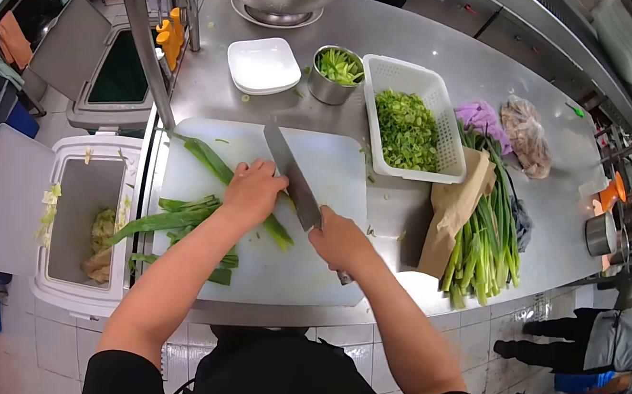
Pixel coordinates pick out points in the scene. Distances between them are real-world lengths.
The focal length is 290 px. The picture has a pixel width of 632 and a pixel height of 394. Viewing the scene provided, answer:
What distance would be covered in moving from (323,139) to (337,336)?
1191 millimetres

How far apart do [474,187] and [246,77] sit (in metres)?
0.555

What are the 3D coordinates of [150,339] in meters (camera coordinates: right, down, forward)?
(-0.182, 0.160, 0.260)

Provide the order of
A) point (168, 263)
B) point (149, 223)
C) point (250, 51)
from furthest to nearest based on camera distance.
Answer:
1. point (250, 51)
2. point (149, 223)
3. point (168, 263)

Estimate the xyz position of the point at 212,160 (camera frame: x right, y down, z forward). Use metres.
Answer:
(-0.188, -0.067, 0.507)

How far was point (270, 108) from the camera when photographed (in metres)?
0.654

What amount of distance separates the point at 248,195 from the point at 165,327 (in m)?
0.229

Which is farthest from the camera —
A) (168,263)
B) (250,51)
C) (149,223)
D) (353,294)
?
(250,51)

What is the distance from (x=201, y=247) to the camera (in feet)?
1.202

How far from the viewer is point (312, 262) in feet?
1.693

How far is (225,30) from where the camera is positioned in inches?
26.99

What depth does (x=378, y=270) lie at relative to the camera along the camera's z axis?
0.386m

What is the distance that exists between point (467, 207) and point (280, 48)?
545 mm

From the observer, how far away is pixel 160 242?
44.8 centimetres

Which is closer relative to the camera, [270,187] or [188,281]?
[188,281]

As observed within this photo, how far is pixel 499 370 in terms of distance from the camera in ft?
5.638

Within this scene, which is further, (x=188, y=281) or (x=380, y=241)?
(x=380, y=241)

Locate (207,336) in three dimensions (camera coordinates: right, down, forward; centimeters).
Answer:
(-50.2, 66.3, 120.3)

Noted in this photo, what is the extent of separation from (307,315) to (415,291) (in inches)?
9.83

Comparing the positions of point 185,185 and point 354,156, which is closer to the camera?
point 185,185

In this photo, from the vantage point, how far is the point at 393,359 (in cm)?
36.1

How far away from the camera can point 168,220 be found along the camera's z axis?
46.0cm

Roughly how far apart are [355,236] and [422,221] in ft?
0.986
